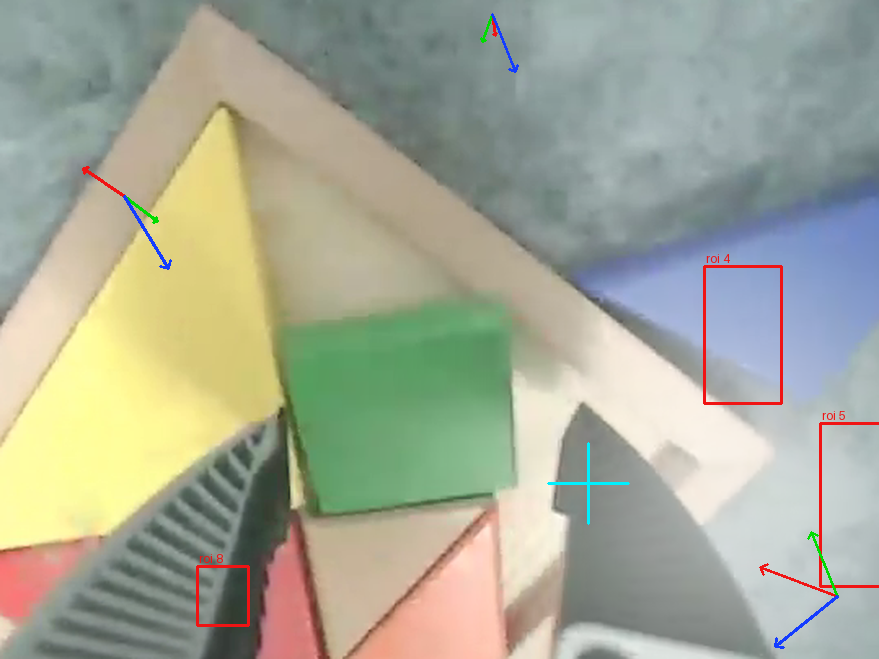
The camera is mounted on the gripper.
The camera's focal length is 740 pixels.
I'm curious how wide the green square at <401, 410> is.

3.5cm.

